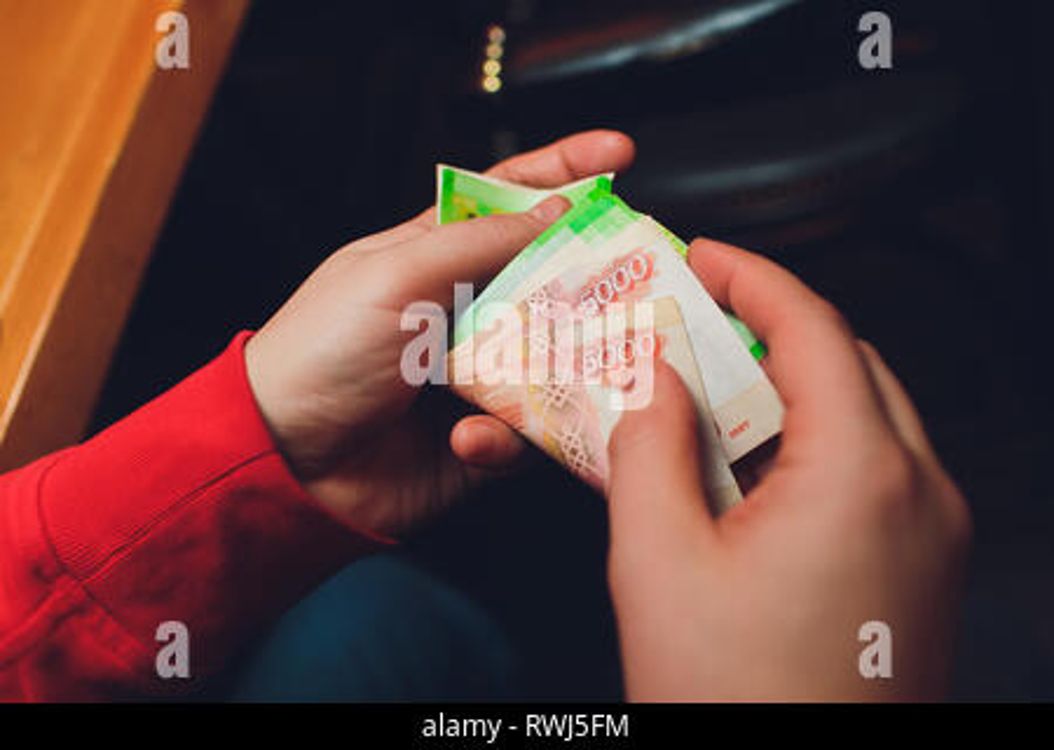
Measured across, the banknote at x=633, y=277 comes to 6.5 centimetres.
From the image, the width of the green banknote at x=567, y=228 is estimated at 5.3 centimetres.
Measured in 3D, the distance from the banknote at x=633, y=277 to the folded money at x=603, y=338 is 1.9 centimetres.
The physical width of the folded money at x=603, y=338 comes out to 6.8 centimetres.
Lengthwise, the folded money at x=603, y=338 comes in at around 10.8 centimetres.
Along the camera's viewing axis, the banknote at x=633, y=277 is 24.3 centimetres out.
